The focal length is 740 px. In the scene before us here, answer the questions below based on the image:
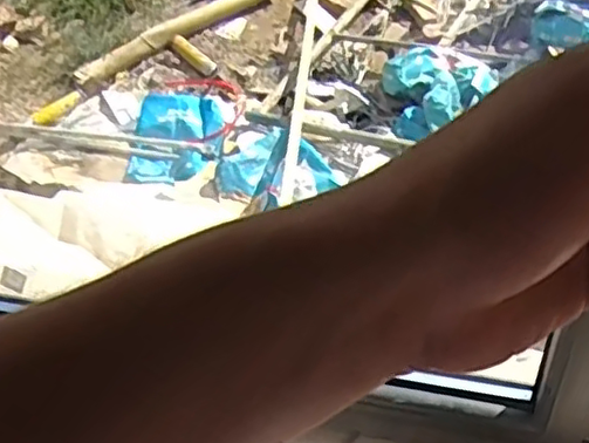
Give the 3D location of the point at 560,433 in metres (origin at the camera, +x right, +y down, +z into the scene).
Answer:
(0.293, 0.234, 0.769)

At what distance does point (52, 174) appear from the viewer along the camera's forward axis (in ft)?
8.681

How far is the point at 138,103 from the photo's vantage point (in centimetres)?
289.6

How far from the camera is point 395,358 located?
0.201 meters

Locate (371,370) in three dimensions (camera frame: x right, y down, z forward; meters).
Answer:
(0.022, 0.043, 0.207)

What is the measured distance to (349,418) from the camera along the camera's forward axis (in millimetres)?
849

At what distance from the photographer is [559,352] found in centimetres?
68.7

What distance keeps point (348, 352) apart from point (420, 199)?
2.11 inches

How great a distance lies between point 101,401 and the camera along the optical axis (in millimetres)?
229

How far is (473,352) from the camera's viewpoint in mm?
196

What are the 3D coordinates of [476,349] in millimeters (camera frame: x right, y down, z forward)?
(50, 35, 196)

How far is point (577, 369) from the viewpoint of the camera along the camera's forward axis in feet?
2.274

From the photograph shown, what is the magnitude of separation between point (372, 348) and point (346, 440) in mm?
694

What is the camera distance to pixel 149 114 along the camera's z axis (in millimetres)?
2782
